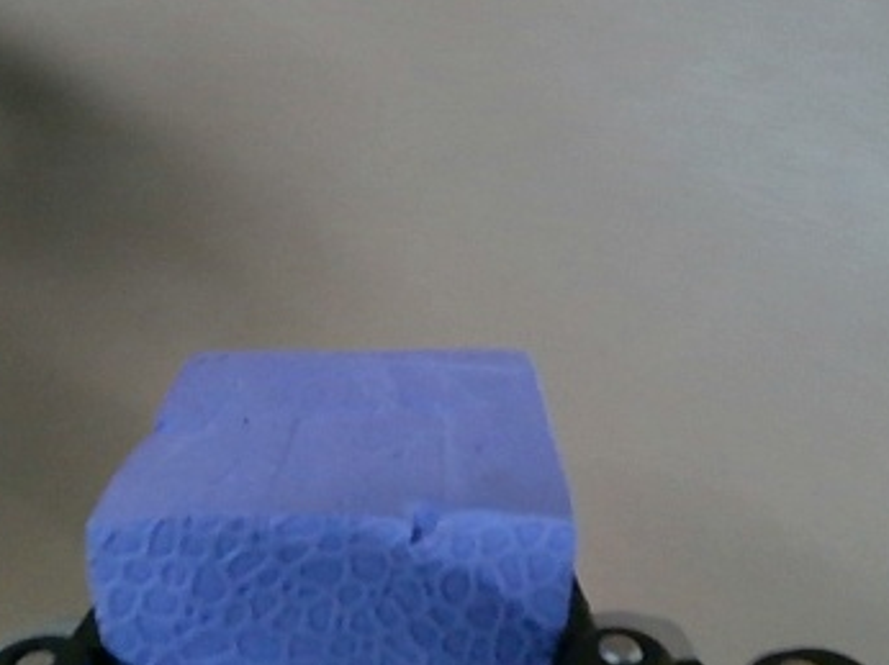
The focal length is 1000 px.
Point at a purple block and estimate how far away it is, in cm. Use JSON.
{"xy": [330, 553], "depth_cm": 11.4}
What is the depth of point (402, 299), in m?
0.42
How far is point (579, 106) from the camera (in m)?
0.41
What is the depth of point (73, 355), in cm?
43.0
